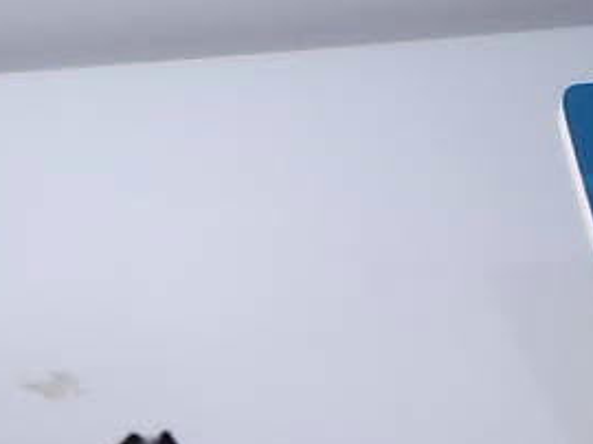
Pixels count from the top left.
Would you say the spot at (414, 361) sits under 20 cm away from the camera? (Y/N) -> N
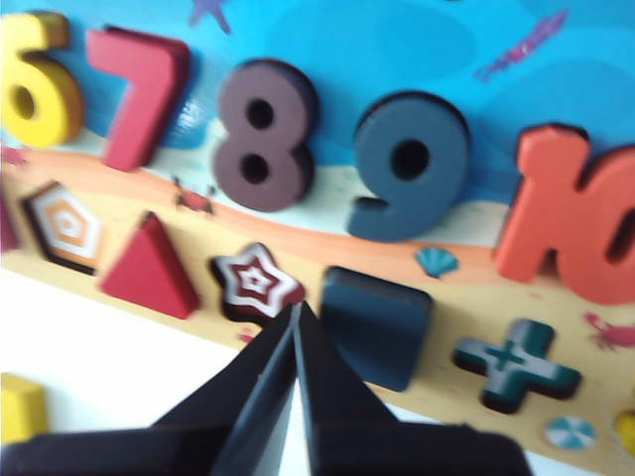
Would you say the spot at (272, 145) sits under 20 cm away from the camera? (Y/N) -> Y
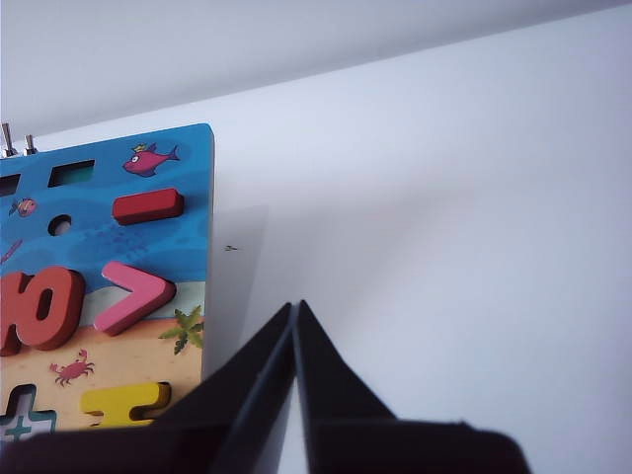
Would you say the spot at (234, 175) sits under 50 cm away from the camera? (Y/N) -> Y
